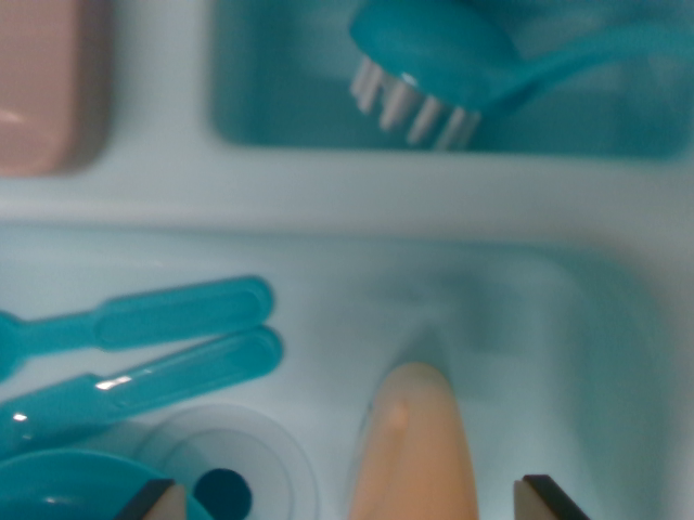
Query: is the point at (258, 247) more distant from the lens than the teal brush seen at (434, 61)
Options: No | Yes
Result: Yes
